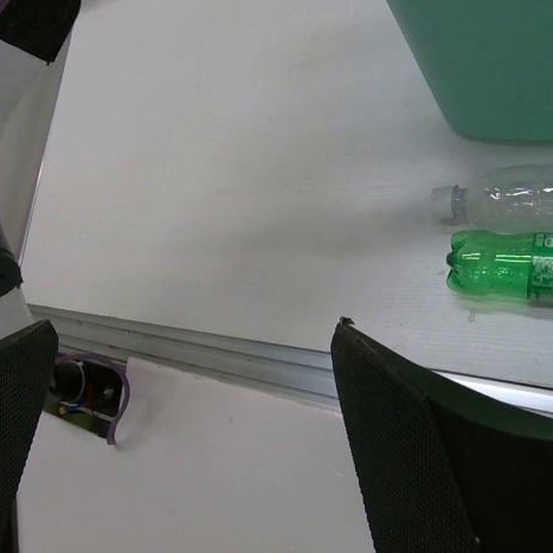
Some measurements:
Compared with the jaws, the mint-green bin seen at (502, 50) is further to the right in the image.
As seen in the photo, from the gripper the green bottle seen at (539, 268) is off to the right.
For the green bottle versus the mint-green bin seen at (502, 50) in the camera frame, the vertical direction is down.
